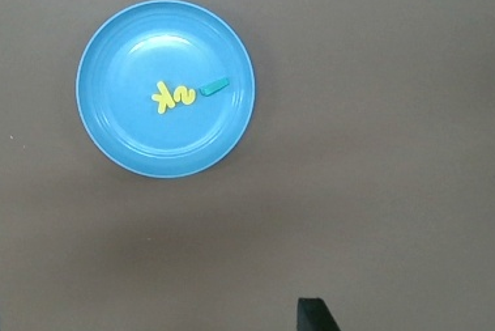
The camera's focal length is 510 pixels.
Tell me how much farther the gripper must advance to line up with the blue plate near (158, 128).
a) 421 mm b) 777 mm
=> a) 421 mm
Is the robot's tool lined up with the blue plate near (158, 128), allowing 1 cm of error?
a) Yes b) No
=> b) No
